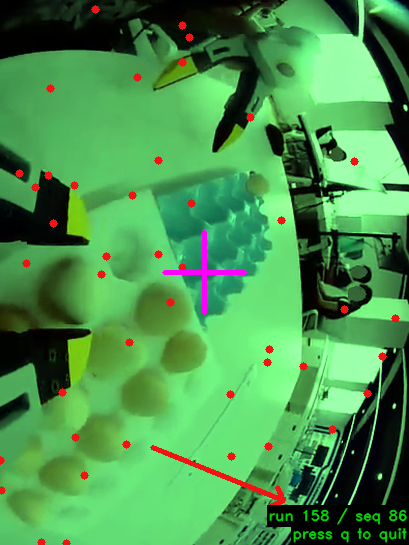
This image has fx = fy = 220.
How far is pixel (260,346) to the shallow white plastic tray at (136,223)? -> 39.5 centimetres
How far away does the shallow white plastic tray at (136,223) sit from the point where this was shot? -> 15.1 centimetres
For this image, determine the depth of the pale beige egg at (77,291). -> 10.3 centimetres
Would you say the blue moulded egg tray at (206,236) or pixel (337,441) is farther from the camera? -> pixel (337,441)
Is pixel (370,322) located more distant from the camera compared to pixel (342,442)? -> no
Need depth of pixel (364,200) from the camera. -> 328.7 centimetres
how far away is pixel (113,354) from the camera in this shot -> 12.0 centimetres
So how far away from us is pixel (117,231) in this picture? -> 13.9 centimetres
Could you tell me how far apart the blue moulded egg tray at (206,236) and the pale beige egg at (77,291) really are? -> 13.7 centimetres
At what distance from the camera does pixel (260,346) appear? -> 44.7 centimetres
